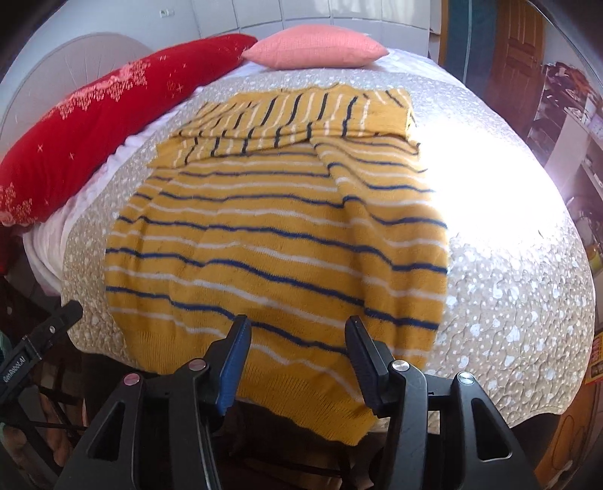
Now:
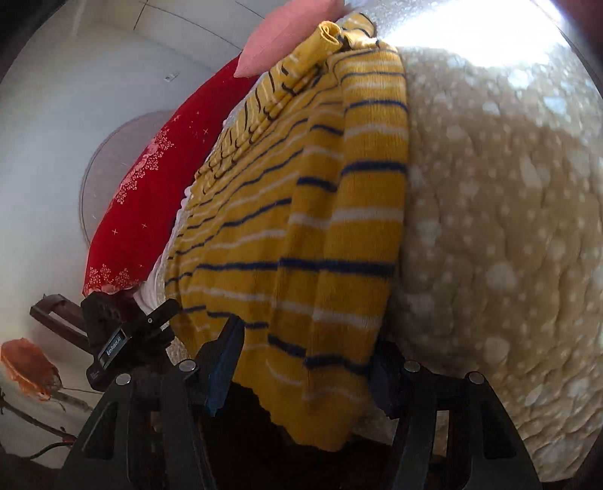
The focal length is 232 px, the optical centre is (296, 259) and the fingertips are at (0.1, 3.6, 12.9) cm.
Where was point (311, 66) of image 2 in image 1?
[378, 130]
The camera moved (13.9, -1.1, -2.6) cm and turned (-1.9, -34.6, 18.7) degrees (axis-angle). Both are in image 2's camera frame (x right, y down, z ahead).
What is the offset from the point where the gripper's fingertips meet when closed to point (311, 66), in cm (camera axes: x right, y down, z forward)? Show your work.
Match in image 1: (378, 130)
Lens distortion: large, but it mostly cancels out here
Corrected for the turn = (378, 130) rotated by (1.9, 34.6, -18.7) degrees = (525, -6)
Parallax in x = 525 - 311 = 214 px
Pixels from centre = 525 - 296 = 229 px
Depth = (focal length * move right - pixels from centre * move ahead) / parallax = (232 * 13.9 - 229 * (-2.6)) / 214 = (3224.8 - (-595.4)) / 214 = 3820.2 / 214 = 17.9 cm
Right of the camera: about 1.6 cm
Down from the camera: about -20.0 cm
From the fingertips = (right, down, depth) - fingertips = (1.6, -20.0, 17.9) - (0.1, 3.6, 12.9) = (1.5, -23.6, 5.0) cm
Between the fingers? no
